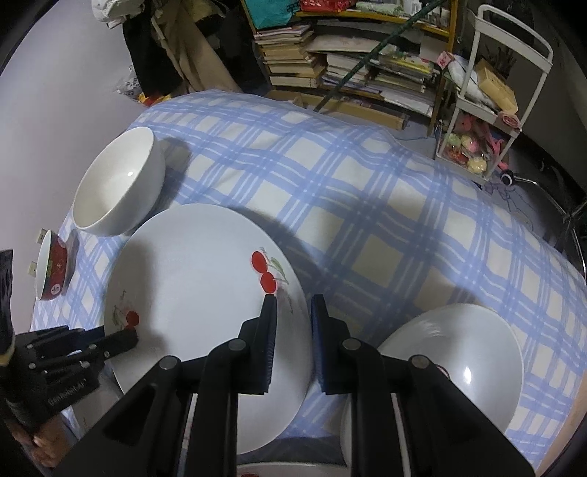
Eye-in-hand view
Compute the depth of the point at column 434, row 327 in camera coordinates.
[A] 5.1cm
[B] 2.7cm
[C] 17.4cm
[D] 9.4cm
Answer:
[D] 9.4cm
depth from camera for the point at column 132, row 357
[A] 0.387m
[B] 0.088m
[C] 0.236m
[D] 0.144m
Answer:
[D] 0.144m
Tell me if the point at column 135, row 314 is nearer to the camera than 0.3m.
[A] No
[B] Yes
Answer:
[B] Yes
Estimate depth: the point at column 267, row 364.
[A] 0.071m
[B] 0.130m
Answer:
[A] 0.071m
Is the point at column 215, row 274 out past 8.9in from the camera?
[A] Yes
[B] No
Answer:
[B] No
